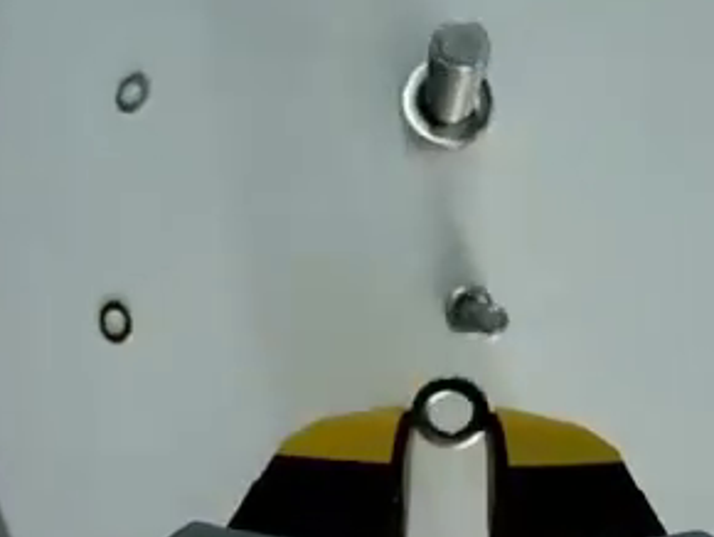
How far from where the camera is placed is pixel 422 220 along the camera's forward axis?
0.208 metres

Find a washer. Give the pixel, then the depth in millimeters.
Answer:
[451, 410], 133 millimeters

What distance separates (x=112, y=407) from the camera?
217 millimetres

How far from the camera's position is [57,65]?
9.01 inches

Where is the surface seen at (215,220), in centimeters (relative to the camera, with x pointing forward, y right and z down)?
(21.6, -6.0, -1.9)

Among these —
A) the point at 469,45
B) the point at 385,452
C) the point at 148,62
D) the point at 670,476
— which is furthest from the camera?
the point at 148,62

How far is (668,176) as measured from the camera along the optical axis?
198 mm

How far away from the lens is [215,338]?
21.4 centimetres

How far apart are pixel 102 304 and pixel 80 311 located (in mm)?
14

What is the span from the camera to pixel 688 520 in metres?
0.190

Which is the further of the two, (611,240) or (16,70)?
(16,70)

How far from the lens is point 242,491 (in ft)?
0.690

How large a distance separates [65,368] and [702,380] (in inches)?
11.44

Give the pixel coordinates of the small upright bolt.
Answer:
[476, 309]

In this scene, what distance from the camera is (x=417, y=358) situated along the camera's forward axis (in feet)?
0.674

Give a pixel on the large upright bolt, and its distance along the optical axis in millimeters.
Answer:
[456,77], 151 millimeters

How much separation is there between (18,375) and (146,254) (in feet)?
0.336

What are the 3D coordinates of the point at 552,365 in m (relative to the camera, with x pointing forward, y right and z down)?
(0.200, 0.078, 0.041)

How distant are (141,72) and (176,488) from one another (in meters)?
0.191

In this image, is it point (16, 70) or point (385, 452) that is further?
point (16, 70)
